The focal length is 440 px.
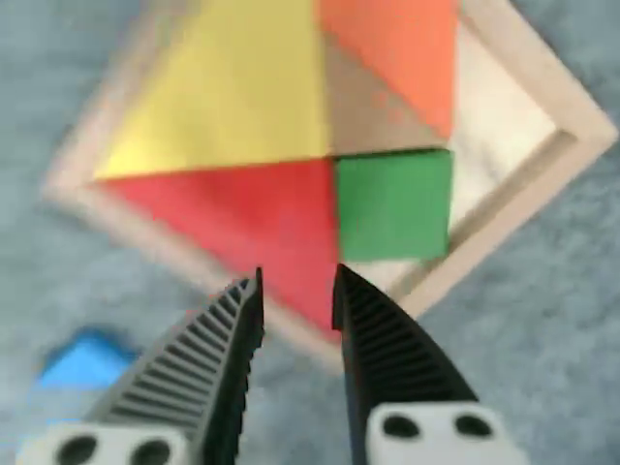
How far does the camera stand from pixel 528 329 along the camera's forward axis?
163mm

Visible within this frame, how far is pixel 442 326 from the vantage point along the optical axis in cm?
16.5

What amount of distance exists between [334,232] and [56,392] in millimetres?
143

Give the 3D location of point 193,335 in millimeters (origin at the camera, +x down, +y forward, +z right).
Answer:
(23, 98, -26)

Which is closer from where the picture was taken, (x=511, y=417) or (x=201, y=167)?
(x=201, y=167)

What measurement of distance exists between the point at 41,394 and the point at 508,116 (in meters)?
0.212

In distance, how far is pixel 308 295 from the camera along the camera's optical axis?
0.155 m

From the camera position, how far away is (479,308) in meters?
0.160

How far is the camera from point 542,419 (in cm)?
18.2

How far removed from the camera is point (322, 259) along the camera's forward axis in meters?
0.146

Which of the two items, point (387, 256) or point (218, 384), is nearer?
point (218, 384)

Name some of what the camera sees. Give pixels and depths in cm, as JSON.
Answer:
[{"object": "carpet", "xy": [542, 321], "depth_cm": 16.2}, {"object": "tray", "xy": [572, 127], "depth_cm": 12.9}]

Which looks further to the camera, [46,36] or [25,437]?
[25,437]

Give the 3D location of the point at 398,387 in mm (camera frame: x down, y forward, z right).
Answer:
(30, 86, 18)

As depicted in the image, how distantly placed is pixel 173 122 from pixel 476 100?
88 millimetres

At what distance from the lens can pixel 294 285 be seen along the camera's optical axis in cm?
15.3

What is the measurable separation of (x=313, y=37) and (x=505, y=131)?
64 millimetres

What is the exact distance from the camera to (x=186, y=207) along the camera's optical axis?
0.462 feet
